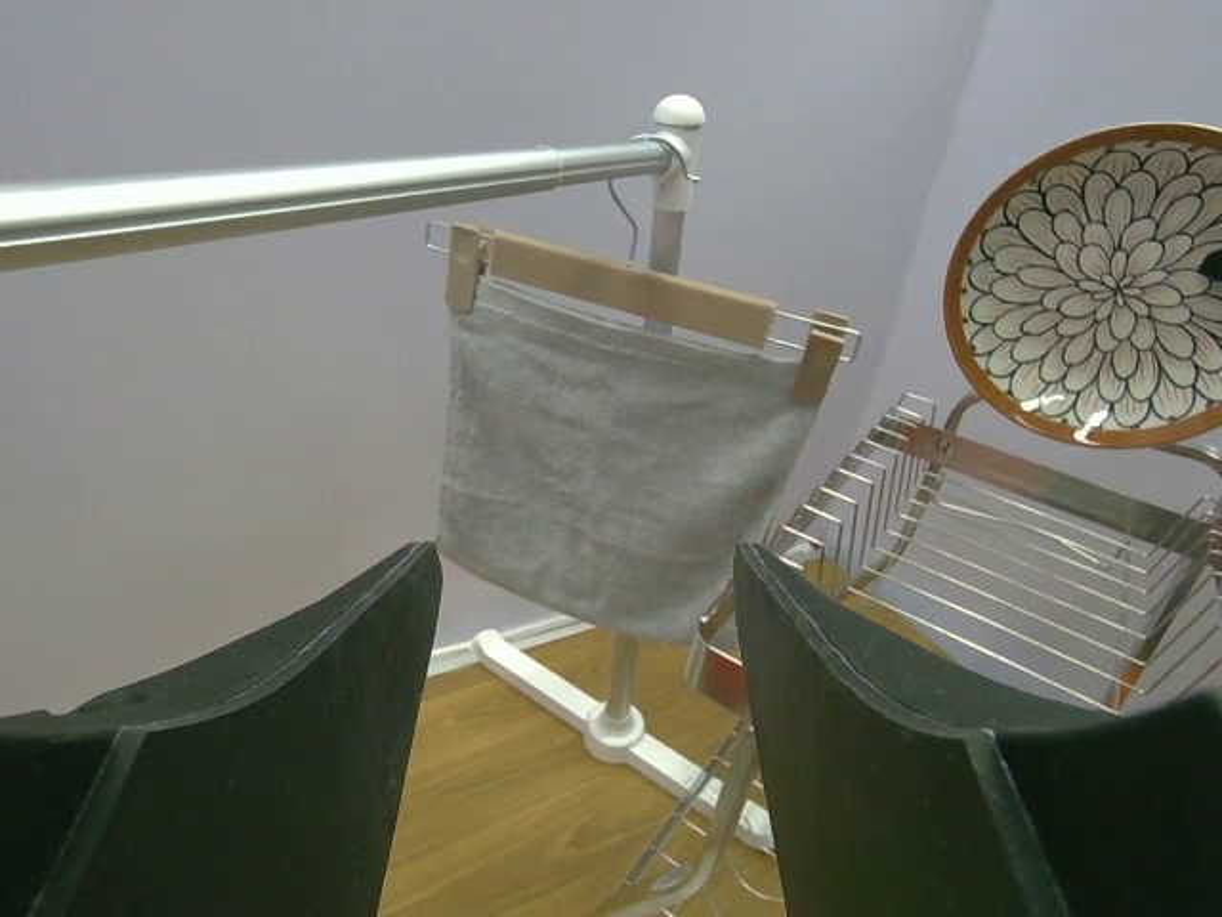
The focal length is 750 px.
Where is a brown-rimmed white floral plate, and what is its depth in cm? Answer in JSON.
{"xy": [1083, 295], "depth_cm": 49.7}
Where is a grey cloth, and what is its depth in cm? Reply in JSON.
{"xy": [617, 453], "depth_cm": 51.5}
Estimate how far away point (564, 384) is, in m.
0.509
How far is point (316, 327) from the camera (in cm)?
60.7
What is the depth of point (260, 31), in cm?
48.9
